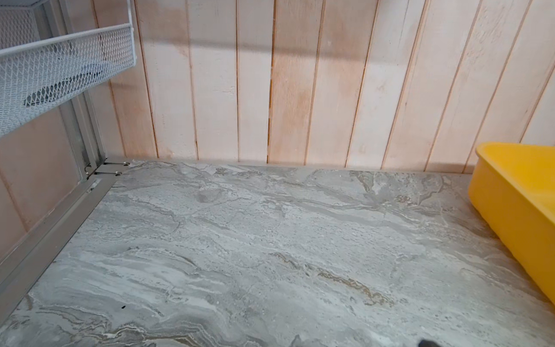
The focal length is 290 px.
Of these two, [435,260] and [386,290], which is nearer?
[386,290]

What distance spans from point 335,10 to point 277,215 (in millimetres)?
268

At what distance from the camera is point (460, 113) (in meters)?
0.462

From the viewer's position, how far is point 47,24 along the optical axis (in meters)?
0.346

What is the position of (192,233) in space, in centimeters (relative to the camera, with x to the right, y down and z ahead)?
(-9.2, 6.1, 30.9)

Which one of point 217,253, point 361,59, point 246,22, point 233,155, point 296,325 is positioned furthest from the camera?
point 233,155

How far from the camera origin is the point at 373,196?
392 mm

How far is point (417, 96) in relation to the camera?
449 millimetres

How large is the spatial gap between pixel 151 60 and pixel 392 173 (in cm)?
38.0

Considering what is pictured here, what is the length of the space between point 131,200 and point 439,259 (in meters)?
0.358

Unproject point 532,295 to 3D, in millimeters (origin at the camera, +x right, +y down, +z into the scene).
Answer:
(244, 109, 273)

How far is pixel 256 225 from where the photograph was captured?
0.329m

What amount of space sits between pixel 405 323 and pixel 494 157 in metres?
0.267

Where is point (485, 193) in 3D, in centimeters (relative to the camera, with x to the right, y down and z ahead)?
(24.9, 2.3, 34.8)

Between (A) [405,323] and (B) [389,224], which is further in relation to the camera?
(B) [389,224]

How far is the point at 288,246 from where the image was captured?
0.303m

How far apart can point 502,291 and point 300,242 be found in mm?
198

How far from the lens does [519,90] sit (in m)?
0.450

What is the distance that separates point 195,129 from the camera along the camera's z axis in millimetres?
450

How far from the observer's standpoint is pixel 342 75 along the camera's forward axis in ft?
1.421

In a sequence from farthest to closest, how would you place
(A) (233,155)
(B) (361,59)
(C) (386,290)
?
(A) (233,155) → (B) (361,59) → (C) (386,290)

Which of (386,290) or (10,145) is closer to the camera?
(386,290)

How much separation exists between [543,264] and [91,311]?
396 millimetres
